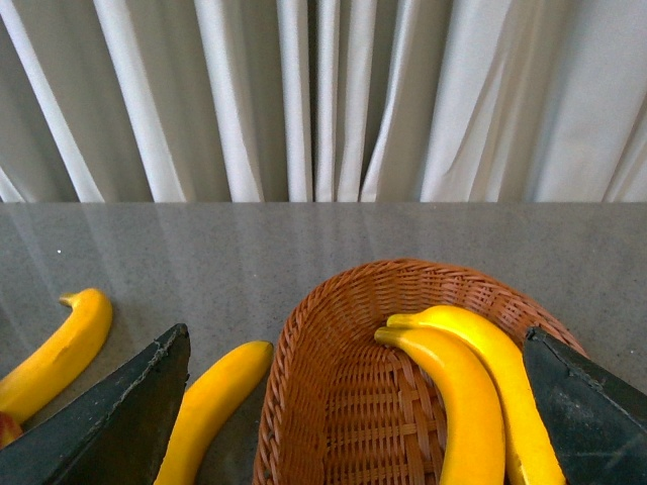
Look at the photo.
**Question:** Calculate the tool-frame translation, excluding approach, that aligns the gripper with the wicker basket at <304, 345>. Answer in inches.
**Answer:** Left by 1.0 in; down by 6.7 in

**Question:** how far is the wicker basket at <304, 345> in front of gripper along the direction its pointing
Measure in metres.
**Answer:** 0.174 m

